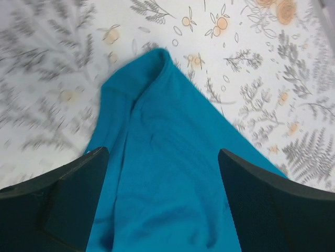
Tell me the along-axis distance from the gripper's tips to the teal shirt located at x=162, y=173. (in inches)
=> About 1.3 inches
